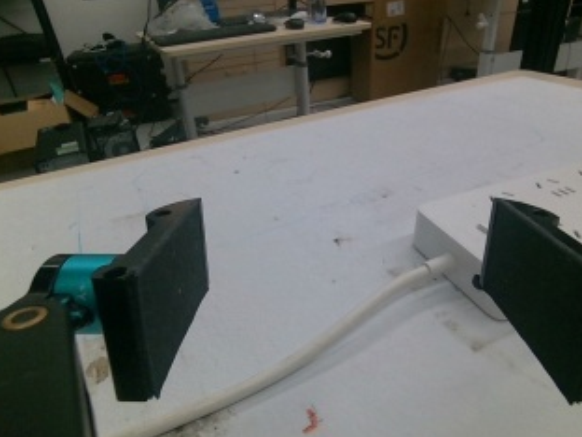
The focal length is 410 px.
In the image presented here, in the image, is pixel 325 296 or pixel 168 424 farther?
pixel 325 296

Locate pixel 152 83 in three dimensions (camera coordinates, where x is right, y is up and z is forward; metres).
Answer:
(-0.867, 0.848, 2.579)

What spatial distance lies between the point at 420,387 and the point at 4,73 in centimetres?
321.2

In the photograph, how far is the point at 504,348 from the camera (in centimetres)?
20.1

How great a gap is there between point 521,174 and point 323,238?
20.0cm

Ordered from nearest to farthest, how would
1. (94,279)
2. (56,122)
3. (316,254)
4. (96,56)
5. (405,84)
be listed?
(94,279) → (316,254) → (56,122) → (96,56) → (405,84)

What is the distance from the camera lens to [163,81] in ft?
8.518

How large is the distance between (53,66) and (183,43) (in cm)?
172.0

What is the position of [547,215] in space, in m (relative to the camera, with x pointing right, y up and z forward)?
(0.061, 0.001, 0.093)

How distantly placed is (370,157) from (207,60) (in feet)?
7.309

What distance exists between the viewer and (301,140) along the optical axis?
0.462 m

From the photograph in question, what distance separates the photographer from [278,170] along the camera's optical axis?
0.400 metres

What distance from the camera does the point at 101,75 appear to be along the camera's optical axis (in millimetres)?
2480

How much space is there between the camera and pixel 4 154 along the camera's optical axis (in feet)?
6.888

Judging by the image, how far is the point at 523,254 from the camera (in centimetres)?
9.1

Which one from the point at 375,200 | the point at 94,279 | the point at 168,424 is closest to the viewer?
the point at 94,279

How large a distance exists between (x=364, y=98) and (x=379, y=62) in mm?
246

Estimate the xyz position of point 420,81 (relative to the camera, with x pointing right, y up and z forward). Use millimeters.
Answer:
(881, 930, 2703)

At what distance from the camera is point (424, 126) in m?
0.474

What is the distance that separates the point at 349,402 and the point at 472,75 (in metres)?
2.851

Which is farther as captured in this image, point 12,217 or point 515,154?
point 515,154

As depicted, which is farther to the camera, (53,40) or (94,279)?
(53,40)

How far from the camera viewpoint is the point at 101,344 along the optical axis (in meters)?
0.230
